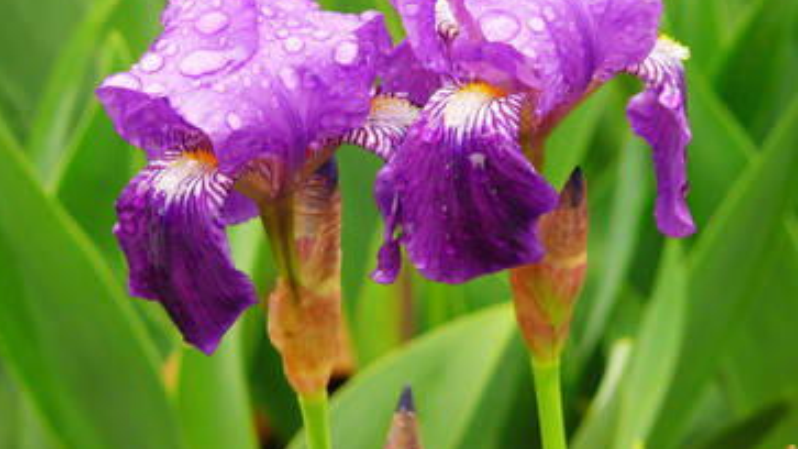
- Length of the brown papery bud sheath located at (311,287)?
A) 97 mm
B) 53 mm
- B) 53 mm
